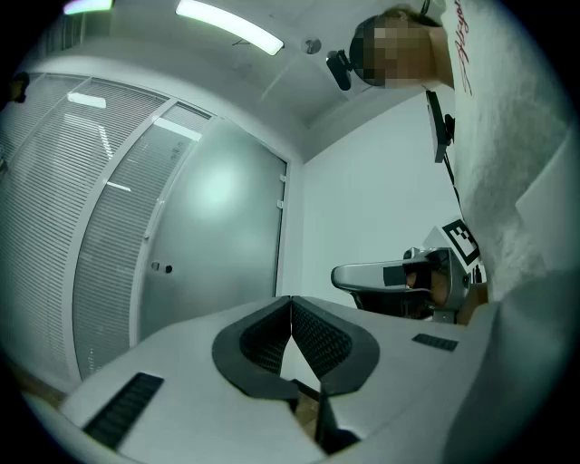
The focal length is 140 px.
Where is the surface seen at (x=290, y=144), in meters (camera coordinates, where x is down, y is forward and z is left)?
(-1.115, 1.612, -0.008)

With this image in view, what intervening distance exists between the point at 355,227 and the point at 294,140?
58.91 inches

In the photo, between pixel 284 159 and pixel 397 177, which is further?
pixel 284 159

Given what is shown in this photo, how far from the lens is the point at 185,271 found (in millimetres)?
651

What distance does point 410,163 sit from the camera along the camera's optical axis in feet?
2.320

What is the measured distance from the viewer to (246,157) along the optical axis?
1116 mm

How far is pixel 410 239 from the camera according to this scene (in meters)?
0.637

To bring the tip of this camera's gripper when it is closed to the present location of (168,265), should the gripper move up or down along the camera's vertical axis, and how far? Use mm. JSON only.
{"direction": "down", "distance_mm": 145}

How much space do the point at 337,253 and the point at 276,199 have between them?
0.709m

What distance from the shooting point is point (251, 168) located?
113.0cm

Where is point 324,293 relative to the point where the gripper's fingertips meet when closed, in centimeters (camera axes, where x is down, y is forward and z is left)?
(42.2, 84.7, -25.5)

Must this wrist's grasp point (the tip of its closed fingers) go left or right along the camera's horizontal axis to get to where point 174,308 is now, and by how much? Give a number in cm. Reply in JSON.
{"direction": "left", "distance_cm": 64.0}

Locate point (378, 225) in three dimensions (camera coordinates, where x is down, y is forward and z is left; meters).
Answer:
(-0.032, 0.819, -0.588)

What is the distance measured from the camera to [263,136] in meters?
1.310

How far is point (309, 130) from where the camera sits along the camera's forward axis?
2.144 m

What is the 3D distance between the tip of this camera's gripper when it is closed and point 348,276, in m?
0.061

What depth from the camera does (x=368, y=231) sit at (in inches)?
33.83

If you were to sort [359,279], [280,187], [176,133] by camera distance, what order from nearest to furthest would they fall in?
[359,279] < [176,133] < [280,187]

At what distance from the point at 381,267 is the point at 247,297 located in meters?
0.929

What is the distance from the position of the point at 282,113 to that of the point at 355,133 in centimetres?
123.8

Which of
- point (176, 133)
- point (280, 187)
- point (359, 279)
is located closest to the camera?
point (359, 279)

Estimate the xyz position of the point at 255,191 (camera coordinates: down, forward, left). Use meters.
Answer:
(-0.322, 1.104, 0.291)

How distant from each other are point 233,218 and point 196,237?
28.5cm

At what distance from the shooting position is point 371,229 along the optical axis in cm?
84.8

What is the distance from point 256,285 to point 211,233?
0.467m

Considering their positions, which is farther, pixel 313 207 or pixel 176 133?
pixel 313 207
